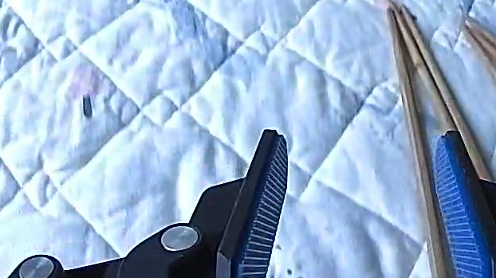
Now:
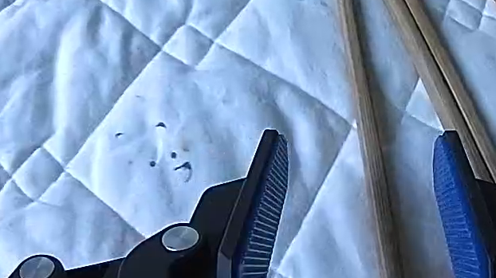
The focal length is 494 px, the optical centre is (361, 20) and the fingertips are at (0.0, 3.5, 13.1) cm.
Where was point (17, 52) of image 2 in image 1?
[142, 176]
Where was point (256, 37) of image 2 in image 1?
[347, 174]
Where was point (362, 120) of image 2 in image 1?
[431, 242]
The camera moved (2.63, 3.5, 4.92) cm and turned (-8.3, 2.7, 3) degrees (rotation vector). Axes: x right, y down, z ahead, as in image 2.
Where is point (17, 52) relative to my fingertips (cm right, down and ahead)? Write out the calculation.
In image 1: (142, 176)
Lens distortion: too large to triangulate
Depth: about 15.9 cm
Right of the camera: about -13.5 cm
Down from the camera: about 1.3 cm
Offset = (right, down, depth) - fingertips = (-13.5, 1.3, 15.9) - (0.0, 3.5, 13.1) = (-13.5, -2.2, 2.8) cm
Between the fingers? no
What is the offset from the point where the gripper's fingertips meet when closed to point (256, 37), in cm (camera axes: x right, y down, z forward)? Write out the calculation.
In image 1: (347, 174)
Lens distortion: small
Corrected for the turn = (347, 174) rotated by (8.3, -2.7, -3) degrees = (330, 100)
Shift in x = 330 - 256 = 74 px
Pixels from centre = 330 - 361 = -31 px
Depth = (focal length * move right - pixels from centre * move ahead) / shift = (494 * 2.63 - (-31) * 4.92) / 74 = (1299.22 - (-152.52)) / 74 = 1451.74 / 74 = 19.6 cm
Right of the camera = (x - centre x) * depth / focal length = (256 - 361) * 19.6 / 494 = -4.2 cm
Down from the camera = (y - centre y) * depth / focal length = (37 - 20) * 19.6 / 494 = 0.7 cm
Offset = (right, down, depth) - fingertips = (-4.2, 0.7, 19.6) - (0.0, 3.5, 13.1) = (-4.2, -2.8, 6.5) cm
Between the fingers? no
